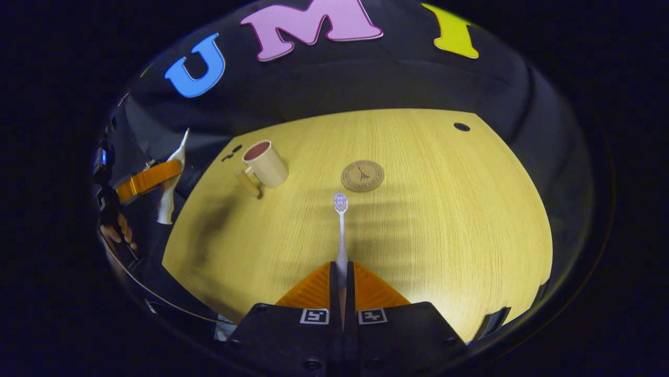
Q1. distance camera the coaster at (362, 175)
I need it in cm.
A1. Roughly 34.5 cm

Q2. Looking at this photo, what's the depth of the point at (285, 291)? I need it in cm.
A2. Roughly 22.6 cm

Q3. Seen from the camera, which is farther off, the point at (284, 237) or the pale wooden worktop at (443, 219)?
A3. The point at (284, 237)

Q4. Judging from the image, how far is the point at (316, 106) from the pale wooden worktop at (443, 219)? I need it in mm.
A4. Roughly 548 mm

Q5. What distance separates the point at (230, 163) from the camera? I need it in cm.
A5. Roughly 51.7 cm

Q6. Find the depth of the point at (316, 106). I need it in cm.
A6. Roughly 51.9 cm

